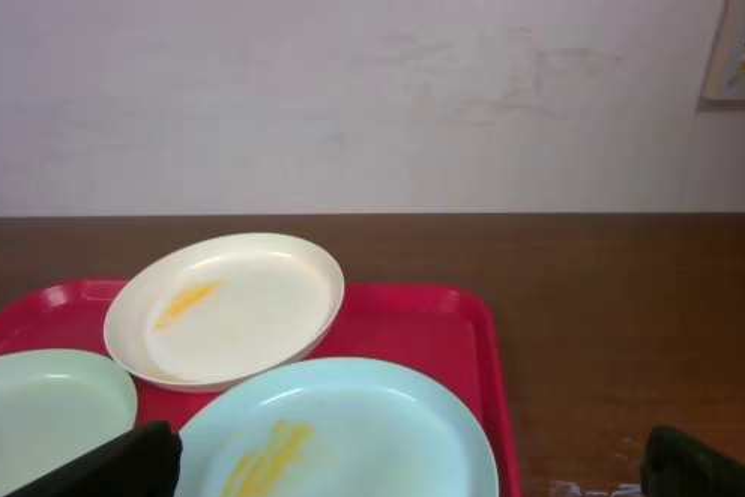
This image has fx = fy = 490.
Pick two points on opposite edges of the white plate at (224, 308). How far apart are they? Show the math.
True size ~ 18.1 cm
Opposite edges: (111, 356), (337, 264)
Size in the image = sqrt((337 - 111)**2 + (356 - 264)**2) = 244 px
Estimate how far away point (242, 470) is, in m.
0.281
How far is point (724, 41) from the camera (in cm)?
51.8
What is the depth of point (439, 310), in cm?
42.6
